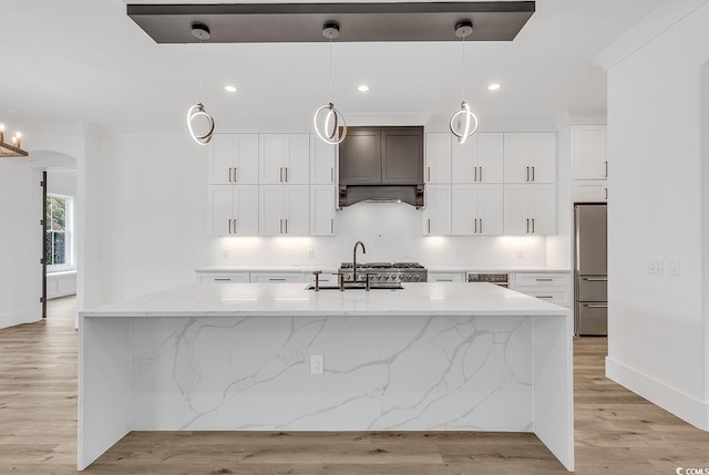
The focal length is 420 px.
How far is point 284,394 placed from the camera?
8.52 ft

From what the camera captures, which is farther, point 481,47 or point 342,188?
point 342,188

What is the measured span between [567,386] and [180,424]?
2.24 meters

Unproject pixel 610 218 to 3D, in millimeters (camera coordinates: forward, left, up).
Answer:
(3543, -2150, 158)

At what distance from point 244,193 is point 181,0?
295cm

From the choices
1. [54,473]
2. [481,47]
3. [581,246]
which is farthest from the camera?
[581,246]

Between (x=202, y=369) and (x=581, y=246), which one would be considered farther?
(x=581, y=246)

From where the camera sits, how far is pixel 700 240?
2.61 metres

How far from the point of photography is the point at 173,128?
5.57 metres

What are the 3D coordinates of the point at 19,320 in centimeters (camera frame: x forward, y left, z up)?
(595, 472, -117)

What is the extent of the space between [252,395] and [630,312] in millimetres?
2899

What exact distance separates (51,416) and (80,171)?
3664 mm

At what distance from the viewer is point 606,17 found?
9.34ft

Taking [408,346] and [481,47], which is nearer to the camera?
[408,346]

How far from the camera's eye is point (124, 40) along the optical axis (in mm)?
3121

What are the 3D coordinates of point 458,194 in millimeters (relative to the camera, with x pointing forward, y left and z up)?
(5367, -1316, 549)

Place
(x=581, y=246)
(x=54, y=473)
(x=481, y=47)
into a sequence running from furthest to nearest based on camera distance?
(x=581, y=246) > (x=481, y=47) > (x=54, y=473)

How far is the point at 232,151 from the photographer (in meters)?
5.46

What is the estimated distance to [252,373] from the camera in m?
2.59

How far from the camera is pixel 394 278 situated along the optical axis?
16.0 feet

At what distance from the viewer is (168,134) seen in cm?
575

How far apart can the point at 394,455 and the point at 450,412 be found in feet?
1.57

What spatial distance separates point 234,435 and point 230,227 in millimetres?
3304
